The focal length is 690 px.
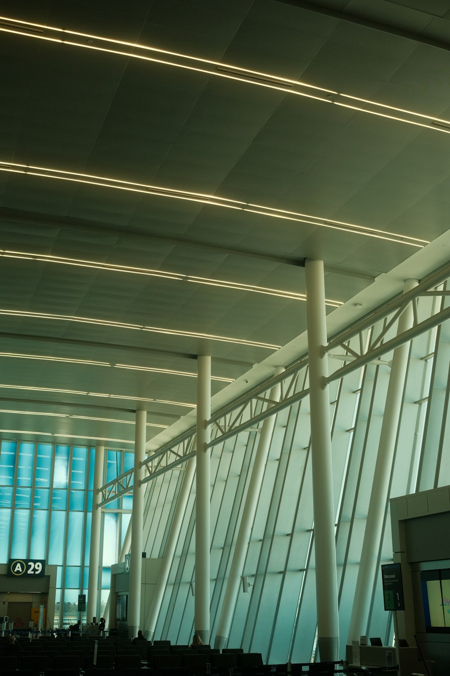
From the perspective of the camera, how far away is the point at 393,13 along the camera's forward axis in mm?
9766

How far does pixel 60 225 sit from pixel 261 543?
14166 mm

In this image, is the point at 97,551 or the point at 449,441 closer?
the point at 449,441

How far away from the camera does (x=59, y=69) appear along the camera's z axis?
10875 mm

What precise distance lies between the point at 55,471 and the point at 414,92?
36.5 metres

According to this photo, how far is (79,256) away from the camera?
56.6ft

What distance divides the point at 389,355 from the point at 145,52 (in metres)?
12.8

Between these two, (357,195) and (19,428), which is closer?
(357,195)

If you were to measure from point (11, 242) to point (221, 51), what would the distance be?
8.26 metres

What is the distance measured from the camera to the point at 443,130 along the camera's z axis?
1211cm

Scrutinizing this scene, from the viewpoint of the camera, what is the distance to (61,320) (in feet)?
71.0

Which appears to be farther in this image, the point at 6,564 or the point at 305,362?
the point at 6,564

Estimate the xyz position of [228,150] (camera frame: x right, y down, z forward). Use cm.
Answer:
(7, -349, 1282)

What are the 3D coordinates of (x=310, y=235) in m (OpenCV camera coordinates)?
(1.98, -2.37, 15.95)

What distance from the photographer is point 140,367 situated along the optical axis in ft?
86.3

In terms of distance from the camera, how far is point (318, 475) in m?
15.9

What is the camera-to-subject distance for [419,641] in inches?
504

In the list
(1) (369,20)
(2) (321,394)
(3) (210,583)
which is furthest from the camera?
(3) (210,583)

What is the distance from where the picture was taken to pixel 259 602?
884 inches

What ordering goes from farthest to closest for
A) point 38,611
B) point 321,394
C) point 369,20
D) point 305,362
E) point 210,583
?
point 38,611 → point 210,583 → point 305,362 → point 321,394 → point 369,20

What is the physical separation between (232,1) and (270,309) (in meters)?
11.4

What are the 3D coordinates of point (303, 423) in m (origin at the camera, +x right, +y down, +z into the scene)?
(2.81, 3.05, 24.64)

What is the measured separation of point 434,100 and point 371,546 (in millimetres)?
10350
